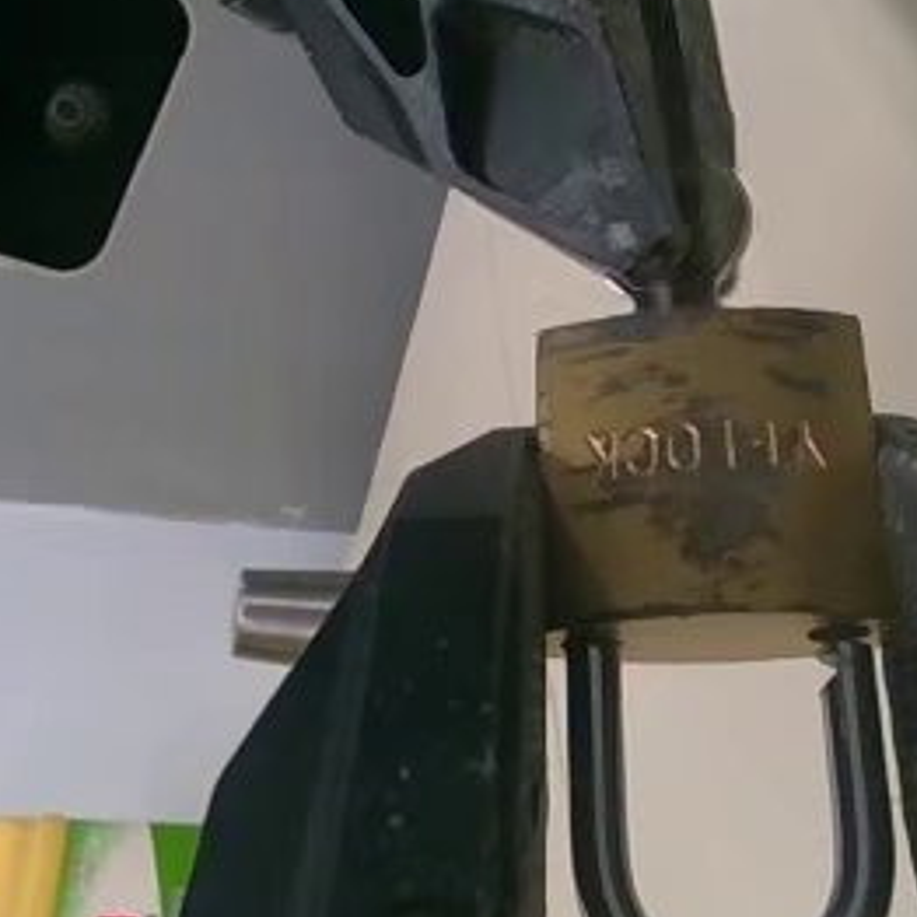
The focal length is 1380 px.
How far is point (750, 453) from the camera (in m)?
0.095
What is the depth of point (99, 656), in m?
0.804
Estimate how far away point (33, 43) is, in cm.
16.3
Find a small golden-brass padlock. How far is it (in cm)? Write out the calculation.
Position in the image: (708, 432)
Edges: (555, 499), (872, 471)
Size in pixels = sqrt((872 - 555)**2 + (499 - 471)**2) = 318 px
Physical size ~ 2.2 cm
Depth = focal length * physical size / size in pixels = 1380 * 2.2 / 318 = 9.5 cm
